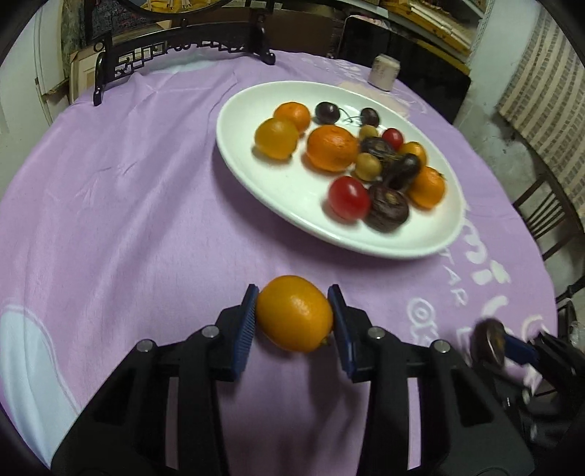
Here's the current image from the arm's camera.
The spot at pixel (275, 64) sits 397 millimeters from the camera.
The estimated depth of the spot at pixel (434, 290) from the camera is 154 millimeters.
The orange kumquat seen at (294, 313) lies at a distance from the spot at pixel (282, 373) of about 43 millimeters.
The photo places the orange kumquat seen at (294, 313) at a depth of 93 millimeters.
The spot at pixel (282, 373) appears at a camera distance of 105 millimeters.
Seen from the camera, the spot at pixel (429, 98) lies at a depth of 1039 millimeters.
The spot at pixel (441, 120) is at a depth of 403 millimeters.
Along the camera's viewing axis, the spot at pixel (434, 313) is 142 millimeters out.
